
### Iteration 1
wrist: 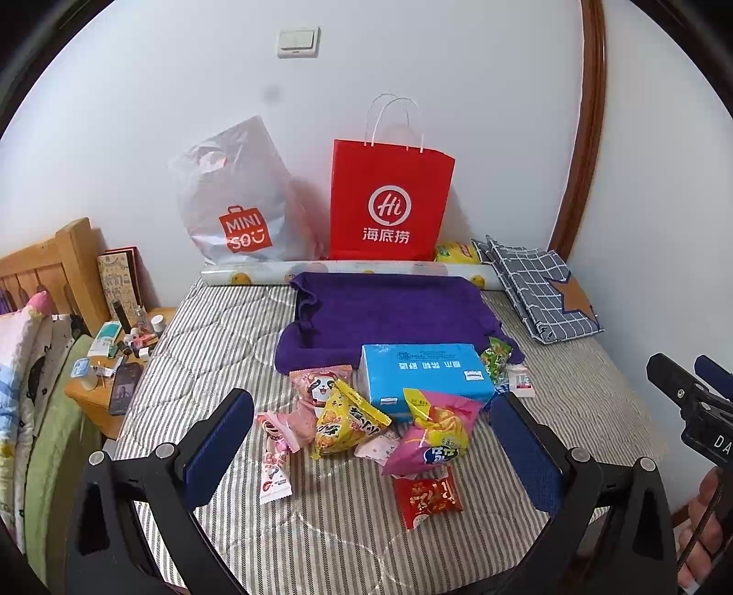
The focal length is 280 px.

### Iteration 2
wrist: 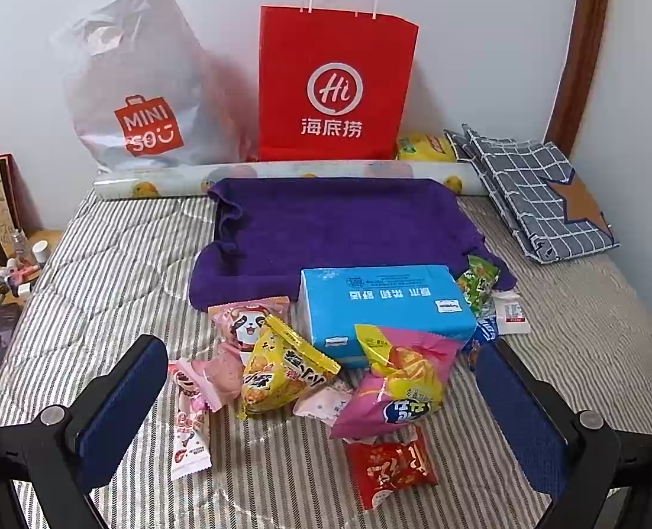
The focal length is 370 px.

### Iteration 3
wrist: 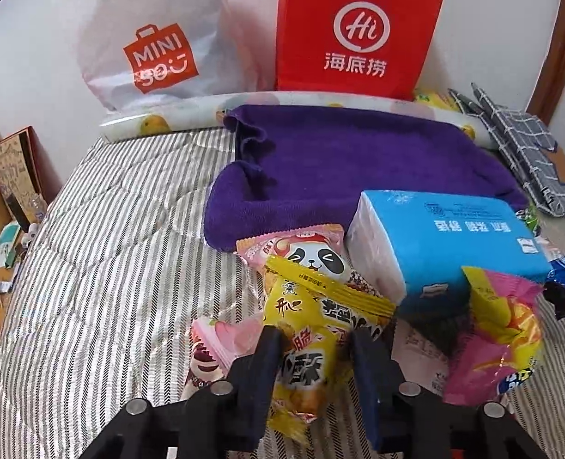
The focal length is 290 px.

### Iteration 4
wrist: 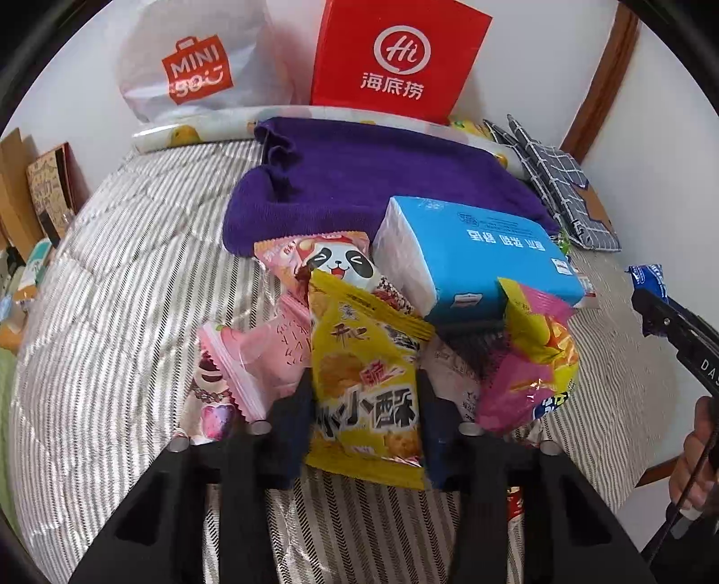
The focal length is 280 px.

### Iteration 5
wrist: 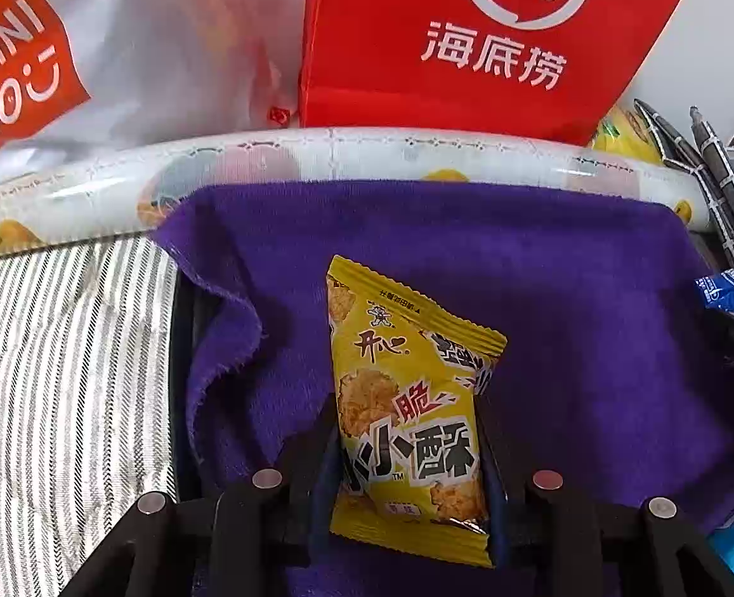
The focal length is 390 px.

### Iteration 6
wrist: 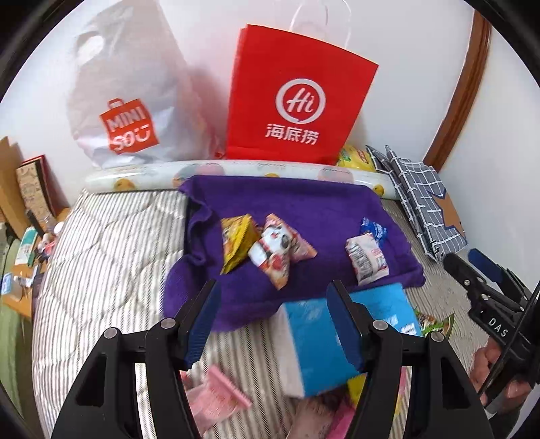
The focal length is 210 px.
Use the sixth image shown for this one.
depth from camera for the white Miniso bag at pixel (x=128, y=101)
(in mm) About 193 millimeters.
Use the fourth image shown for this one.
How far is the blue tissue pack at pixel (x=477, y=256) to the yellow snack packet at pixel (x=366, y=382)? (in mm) About 99 millimeters.
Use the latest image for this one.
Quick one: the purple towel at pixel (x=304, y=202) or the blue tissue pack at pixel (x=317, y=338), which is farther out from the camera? The purple towel.
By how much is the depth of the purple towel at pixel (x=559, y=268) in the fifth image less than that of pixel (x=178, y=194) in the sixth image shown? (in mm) 97 millimeters.
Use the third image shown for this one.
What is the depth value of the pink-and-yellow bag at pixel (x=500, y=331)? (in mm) About 112 millimeters.
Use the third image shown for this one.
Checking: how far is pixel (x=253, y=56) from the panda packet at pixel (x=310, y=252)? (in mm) About 377 millimeters.
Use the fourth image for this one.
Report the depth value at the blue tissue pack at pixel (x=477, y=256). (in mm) About 148 millimeters.
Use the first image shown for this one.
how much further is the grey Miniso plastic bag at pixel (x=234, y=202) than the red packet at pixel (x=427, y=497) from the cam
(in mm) About 199 millimeters.
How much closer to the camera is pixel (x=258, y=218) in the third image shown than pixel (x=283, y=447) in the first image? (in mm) 45 millimeters.
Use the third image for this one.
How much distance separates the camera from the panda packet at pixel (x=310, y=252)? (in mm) About 150 millimeters.
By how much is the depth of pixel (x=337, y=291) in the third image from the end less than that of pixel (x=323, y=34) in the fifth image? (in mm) 65 millimeters.
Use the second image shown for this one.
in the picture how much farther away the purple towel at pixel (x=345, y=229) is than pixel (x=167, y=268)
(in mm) About 81 millimeters.
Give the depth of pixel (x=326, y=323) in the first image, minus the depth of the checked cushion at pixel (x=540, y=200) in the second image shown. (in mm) -105 millimeters.
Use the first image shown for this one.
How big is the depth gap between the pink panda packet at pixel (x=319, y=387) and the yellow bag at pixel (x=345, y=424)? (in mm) About 47 millimeters.
